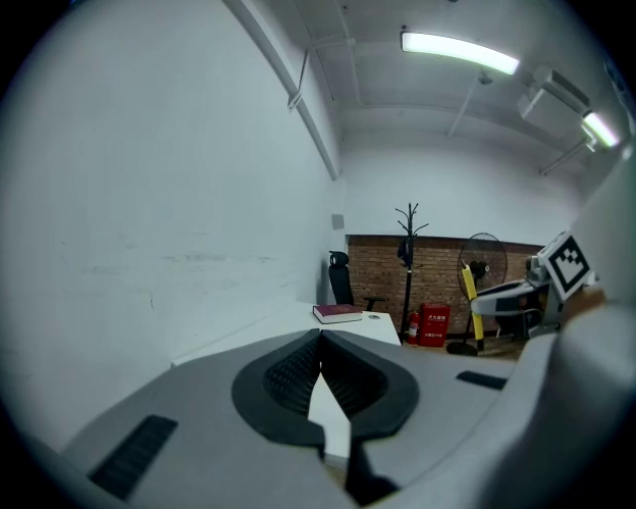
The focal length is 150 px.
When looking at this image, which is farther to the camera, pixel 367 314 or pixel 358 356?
pixel 367 314

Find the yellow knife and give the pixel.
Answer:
(471, 292)

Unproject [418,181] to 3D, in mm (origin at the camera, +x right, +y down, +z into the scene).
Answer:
(1447, -1063, 1867)

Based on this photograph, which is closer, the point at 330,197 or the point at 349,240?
the point at 330,197

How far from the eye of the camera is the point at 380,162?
202.5 cm

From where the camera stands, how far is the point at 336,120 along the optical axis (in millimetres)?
1838

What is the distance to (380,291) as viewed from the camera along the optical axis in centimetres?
209.5

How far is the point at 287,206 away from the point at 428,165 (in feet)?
7.576

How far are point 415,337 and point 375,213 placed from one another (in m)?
1.802

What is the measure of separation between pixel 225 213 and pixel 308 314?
640 mm

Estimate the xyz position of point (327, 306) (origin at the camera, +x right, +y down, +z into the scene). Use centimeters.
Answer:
(5.4, 29.1, 83.3)

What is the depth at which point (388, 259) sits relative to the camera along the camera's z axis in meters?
2.090

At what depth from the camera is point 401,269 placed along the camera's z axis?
203.6 cm

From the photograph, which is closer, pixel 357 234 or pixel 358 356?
pixel 358 356

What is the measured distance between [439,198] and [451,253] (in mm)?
811

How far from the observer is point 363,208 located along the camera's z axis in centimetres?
205.7

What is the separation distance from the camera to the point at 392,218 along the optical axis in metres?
1.949

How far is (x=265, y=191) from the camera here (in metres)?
0.687
